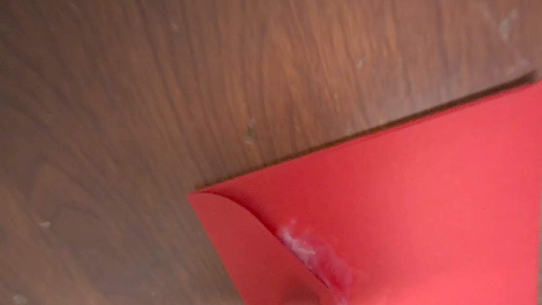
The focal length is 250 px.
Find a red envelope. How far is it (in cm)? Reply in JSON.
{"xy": [431, 218], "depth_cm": 8.6}
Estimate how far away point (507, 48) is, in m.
0.067
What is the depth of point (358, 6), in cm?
6.6
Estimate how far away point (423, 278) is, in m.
0.095
